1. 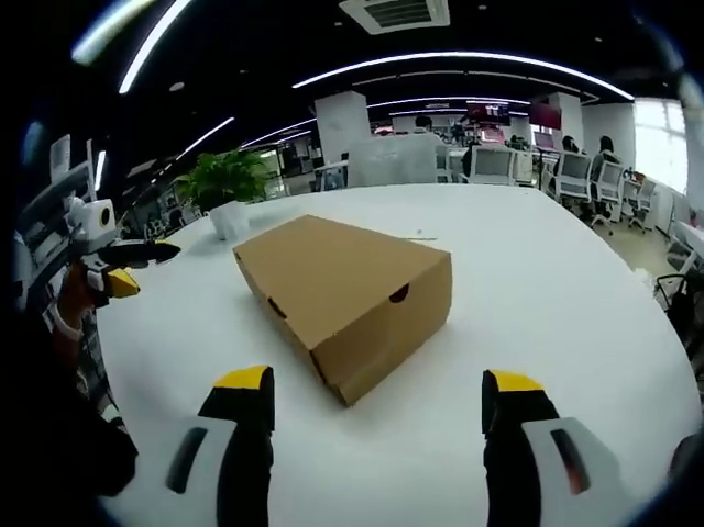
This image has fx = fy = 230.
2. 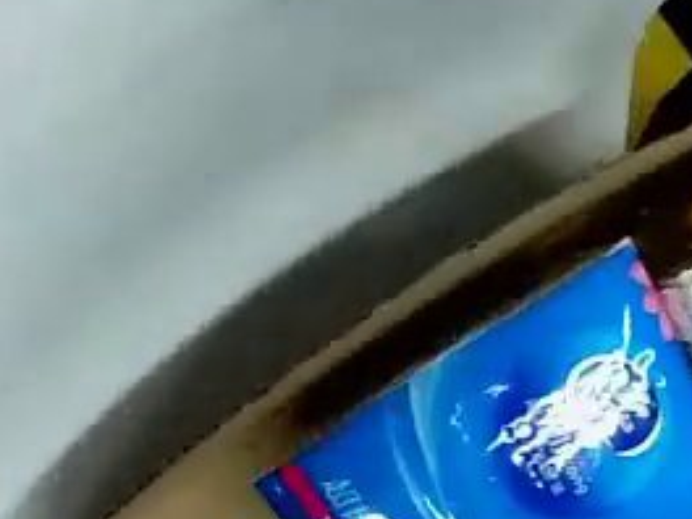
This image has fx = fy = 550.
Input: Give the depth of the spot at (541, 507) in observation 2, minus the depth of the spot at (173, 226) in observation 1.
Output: -346.3 cm.
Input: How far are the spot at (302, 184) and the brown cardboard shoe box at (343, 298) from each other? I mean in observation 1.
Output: 537.5 cm.
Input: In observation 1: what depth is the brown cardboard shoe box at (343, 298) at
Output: 17.6 cm.
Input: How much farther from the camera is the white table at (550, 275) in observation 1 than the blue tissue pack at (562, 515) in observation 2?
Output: 19.4 cm.
